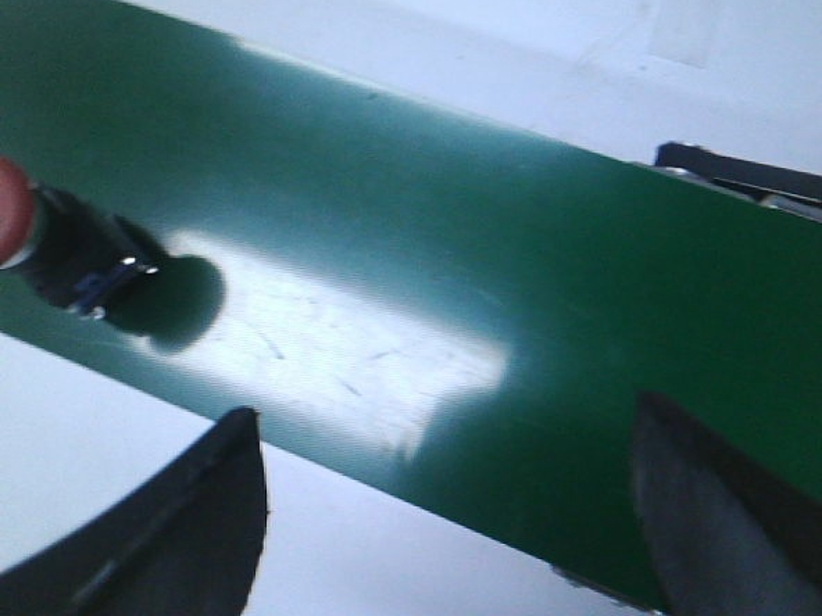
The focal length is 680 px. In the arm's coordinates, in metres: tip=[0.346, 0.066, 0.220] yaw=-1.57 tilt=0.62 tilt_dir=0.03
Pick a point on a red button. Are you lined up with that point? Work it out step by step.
Red button: pixel (22, 200)
Going straight down, the gripper lands at: (463, 453)
Offset right in the image ≈ -0.133 m
Offset up in the image ≈ 0.078 m
Image right, in the arm's axes = (cos(yaw), sin(yaw)) = (cos(-1.57), sin(-1.57)) = (0.001, -1.000)
Image up, in the arm's axes = (-sin(yaw), cos(yaw)) = (1.000, 0.001)
Move = offset right × image right + offset up × image up = -0.133 × (0.001, -1.000) + 0.078 × (1.000, 0.001) = (0.078, 0.133) m
Target = tip + move = (0.346, 0.066) + (0.078, 0.133) = (0.424, 0.199) m
Distance to move = √(0.078² + 0.133²) = 0.154 m
Lined up (within 0.02 m)? 0.154 ≥ 0.02, so no
